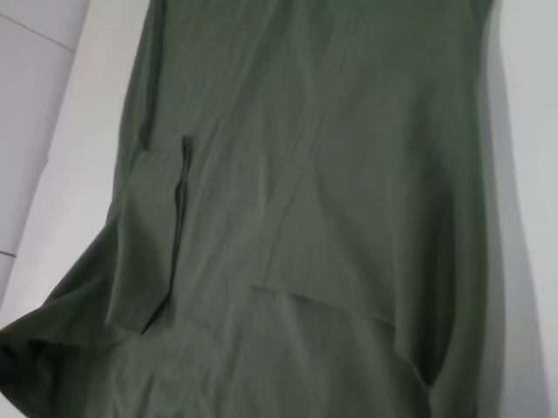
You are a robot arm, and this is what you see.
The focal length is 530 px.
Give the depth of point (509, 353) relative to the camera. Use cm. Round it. 21cm
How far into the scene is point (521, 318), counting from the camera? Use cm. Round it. 21cm
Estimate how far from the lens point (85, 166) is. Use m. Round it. 0.71m
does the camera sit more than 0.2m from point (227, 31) Yes
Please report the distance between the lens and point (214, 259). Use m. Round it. 0.38m
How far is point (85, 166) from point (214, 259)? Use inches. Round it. 16in
